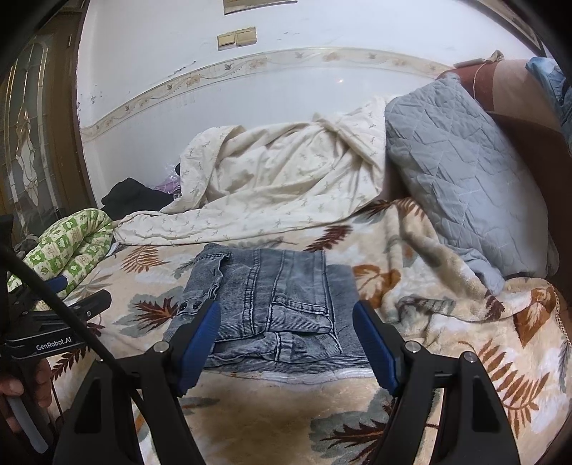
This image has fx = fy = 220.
Operator: What's the z-distance of the point at (275, 107) from the camera?
Robot: 759 mm
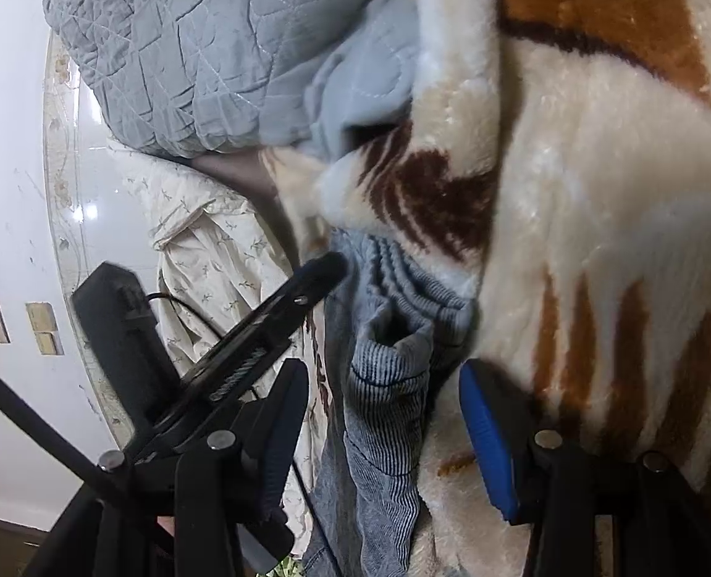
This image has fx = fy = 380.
Operator: What's the z-distance of the point at (492, 227) from the camera?
Robot: 113 mm
